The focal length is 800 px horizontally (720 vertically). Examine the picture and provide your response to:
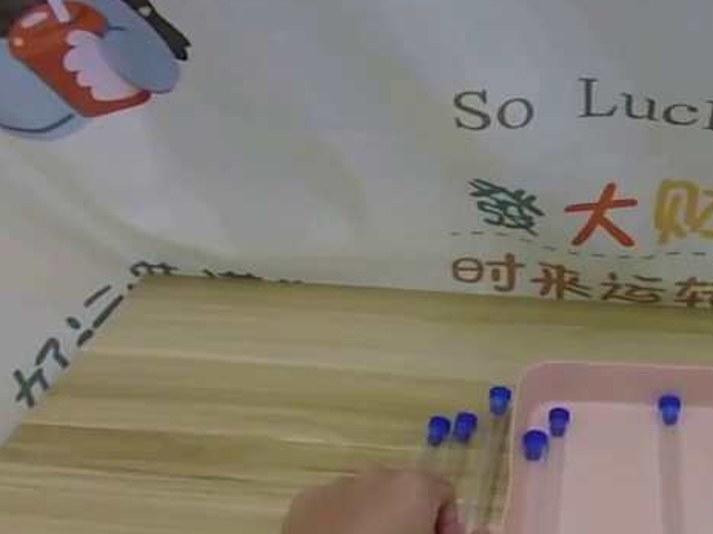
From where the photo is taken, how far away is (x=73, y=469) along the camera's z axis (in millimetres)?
620

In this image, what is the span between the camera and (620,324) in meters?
0.63

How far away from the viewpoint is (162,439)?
627 mm

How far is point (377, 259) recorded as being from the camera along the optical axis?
2.290 feet

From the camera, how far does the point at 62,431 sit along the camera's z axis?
65.2 centimetres

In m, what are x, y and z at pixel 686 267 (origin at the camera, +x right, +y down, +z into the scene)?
(0.256, 0.000, 0.590)

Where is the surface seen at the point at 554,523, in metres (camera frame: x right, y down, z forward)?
(0.127, 0.188, 0.504)

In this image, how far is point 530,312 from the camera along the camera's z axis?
664 millimetres

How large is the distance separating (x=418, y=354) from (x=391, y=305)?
0.254 feet

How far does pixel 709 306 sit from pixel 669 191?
15.3 centimetres

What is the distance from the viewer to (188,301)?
755 mm

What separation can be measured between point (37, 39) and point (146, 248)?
23.8cm

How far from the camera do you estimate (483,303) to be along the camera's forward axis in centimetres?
68.5

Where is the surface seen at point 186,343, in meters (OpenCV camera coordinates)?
(-0.133, 0.070, 0.706)

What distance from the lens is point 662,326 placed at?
619 millimetres
